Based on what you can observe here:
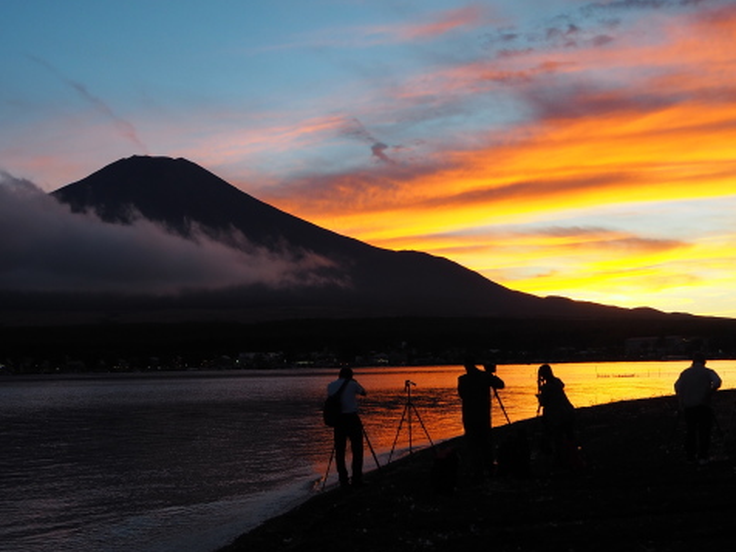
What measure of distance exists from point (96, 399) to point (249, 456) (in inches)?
2060

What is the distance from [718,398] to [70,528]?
25.1 metres

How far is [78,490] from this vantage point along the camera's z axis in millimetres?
22247

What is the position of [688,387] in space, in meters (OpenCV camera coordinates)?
(5.35, 1.86, 15.82)

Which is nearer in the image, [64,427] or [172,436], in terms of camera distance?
[172,436]

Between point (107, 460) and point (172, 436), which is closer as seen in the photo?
point (107, 460)

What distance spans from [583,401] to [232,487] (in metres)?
33.4

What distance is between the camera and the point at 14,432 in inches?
1708

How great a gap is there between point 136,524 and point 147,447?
55.2ft

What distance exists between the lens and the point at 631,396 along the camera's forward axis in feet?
176

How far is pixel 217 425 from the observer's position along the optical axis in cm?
4259

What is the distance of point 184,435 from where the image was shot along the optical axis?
38177 millimetres

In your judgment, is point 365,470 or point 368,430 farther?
point 368,430

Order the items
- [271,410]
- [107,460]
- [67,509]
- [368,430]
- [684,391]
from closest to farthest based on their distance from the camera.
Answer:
[684,391] → [67,509] → [107,460] → [368,430] → [271,410]

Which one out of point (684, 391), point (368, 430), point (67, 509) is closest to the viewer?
point (684, 391)

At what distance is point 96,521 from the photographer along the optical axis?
17.5 metres

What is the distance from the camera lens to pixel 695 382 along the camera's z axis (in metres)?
15.8

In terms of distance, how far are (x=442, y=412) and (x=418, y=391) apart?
27.1 meters

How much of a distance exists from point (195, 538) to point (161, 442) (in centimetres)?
2046

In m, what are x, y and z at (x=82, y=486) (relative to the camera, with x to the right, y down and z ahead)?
(-6.71, 4.96, 23.08)

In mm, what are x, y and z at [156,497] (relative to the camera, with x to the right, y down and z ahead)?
(-4413, 4641, 20452)

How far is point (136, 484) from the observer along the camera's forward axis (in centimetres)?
2280

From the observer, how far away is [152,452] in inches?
1238
